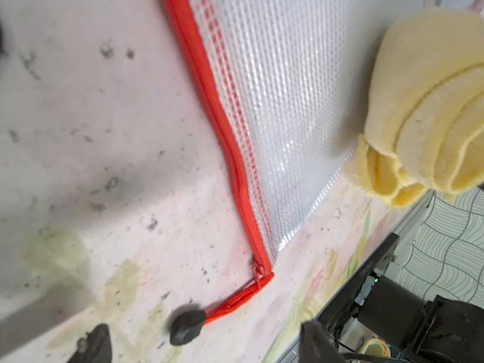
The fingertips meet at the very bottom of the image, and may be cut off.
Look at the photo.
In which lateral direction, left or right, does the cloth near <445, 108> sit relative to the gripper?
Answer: Right for the cloth near <445, 108>.
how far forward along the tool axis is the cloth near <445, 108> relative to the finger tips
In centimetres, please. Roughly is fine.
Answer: 6 cm forward.
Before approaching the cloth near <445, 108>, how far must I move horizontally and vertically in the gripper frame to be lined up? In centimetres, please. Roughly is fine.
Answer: Move the gripper 9 cm right and 5 cm up.
